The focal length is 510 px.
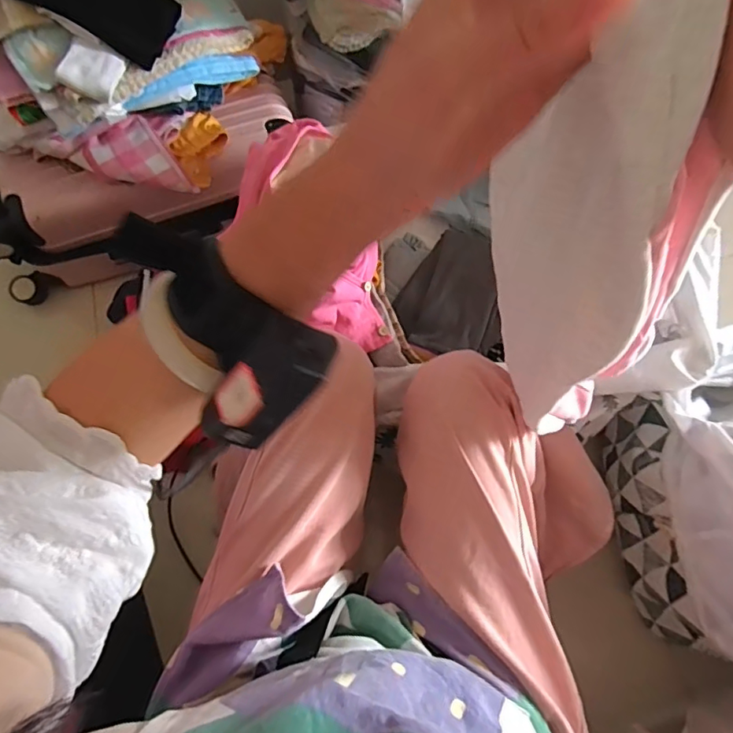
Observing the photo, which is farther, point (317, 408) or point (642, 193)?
point (317, 408)

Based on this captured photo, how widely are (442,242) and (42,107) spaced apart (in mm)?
619

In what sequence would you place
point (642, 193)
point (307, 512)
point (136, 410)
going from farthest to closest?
point (307, 512), point (136, 410), point (642, 193)

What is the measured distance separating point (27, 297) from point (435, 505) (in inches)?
35.28

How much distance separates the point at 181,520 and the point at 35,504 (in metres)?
0.66

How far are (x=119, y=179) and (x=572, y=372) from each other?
79.8 centimetres

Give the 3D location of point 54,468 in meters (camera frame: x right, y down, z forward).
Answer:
(-0.144, 0.046, 0.235)

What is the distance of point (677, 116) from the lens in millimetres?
167

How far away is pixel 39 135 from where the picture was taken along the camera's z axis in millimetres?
771

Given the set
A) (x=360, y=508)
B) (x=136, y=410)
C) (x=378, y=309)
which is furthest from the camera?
(x=378, y=309)

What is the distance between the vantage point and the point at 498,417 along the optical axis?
0.52m

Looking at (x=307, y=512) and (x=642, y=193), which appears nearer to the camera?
(x=642, y=193)

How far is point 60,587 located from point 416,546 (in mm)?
339

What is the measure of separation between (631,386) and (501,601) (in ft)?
1.01

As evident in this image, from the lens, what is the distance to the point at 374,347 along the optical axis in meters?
0.64

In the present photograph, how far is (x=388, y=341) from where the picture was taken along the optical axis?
2.093 ft

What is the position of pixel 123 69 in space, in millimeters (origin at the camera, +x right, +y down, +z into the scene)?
(-360, -440, 726)

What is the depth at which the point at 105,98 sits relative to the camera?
0.72 metres

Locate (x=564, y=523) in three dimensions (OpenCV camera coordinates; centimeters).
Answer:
(25.4, 20.0, 68.1)

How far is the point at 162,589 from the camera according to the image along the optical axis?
825 millimetres

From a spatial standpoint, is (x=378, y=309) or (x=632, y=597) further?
(x=632, y=597)

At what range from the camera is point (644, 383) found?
0.61 metres

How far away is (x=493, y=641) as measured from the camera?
443mm
